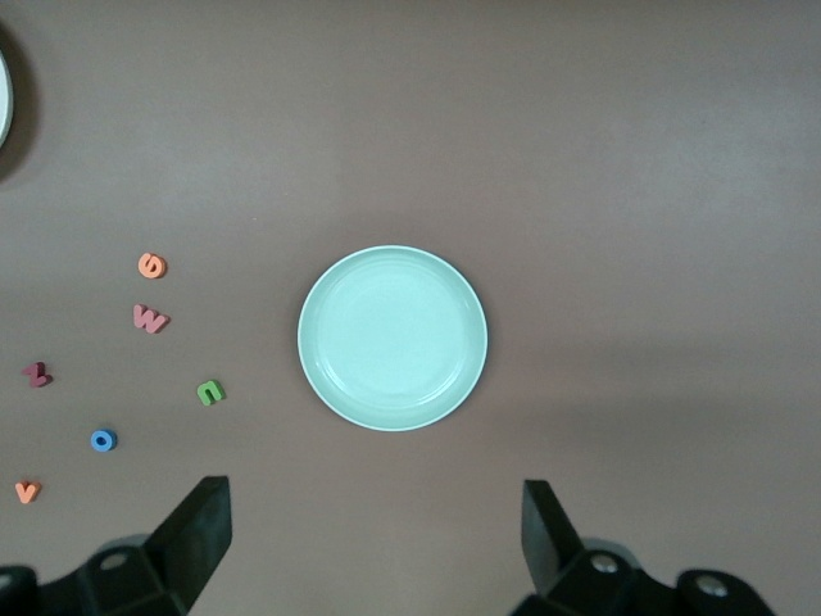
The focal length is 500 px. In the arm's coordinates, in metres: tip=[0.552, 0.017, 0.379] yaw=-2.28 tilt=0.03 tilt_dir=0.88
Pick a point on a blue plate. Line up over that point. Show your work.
Blue plate: at (391, 339)
Spot straight below the gripper: (409, 324)
Gap right in the image ≈ -0.020 m
Gap up in the image ≈ -0.017 m
Image right, in the arm's axes = (cos(yaw), sin(yaw)) = (cos(-2.28), sin(-2.28)) = (-0.651, -0.759)
Image up, in the arm's axes = (-sin(yaw), cos(yaw)) = (0.759, -0.651)
Move = gap right × image right + gap up × image up = -0.020 × (-0.651, -0.759) + (-0.017) × (0.759, -0.651) = (0.000, 0.026) m
Target = tip + move = (0.552, 0.017) + (0.000, 0.026) = (0.552, 0.043) m
Length of the move = √(0.000² + 0.026²) = 0.026 m
Already lined up (within 0.02 m)? 0.026 ≥ 0.02, so no
